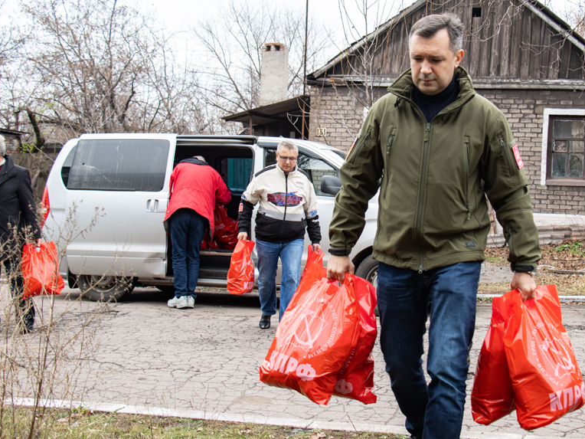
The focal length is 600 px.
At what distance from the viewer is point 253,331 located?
5.84m

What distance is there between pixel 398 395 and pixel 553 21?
13.6m

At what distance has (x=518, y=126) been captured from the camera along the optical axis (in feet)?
46.0

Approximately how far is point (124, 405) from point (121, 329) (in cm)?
255

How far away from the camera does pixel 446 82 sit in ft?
8.12

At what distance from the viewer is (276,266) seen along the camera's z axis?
18.6 feet

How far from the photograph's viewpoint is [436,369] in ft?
7.86

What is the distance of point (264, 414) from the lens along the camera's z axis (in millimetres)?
3482

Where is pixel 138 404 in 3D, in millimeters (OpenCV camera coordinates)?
(-919, 1101, 3627)

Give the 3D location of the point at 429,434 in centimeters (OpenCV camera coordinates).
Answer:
(55, 86, 238)

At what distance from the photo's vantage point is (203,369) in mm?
4491

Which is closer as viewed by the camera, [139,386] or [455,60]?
[455,60]

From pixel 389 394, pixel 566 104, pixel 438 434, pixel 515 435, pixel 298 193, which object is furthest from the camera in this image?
pixel 566 104

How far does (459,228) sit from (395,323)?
0.51 meters

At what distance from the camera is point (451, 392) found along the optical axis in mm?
2362

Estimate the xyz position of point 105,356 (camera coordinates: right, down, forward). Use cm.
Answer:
(-148, 109, 484)

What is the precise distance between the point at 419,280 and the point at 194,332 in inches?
145

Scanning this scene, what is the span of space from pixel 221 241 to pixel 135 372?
12.9 ft

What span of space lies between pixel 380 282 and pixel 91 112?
52.2ft

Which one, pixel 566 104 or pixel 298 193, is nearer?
pixel 298 193

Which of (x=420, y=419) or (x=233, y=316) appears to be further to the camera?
(x=233, y=316)

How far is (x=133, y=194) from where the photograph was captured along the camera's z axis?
7051 millimetres

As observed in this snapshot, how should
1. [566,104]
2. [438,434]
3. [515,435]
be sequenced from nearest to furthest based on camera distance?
[438,434] → [515,435] → [566,104]
